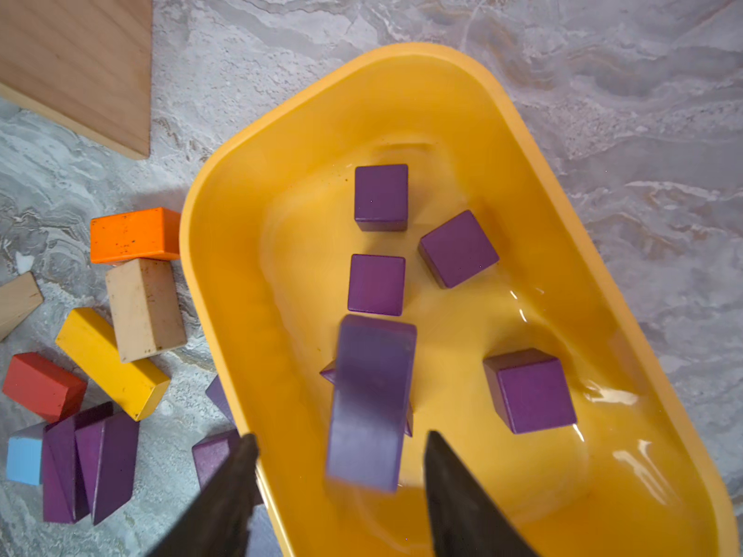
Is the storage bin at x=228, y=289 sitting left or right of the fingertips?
My answer: left.

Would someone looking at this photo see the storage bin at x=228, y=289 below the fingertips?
No.

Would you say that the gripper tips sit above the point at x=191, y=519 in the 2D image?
Yes.

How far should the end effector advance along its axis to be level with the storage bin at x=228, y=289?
That'd be 88 mm.

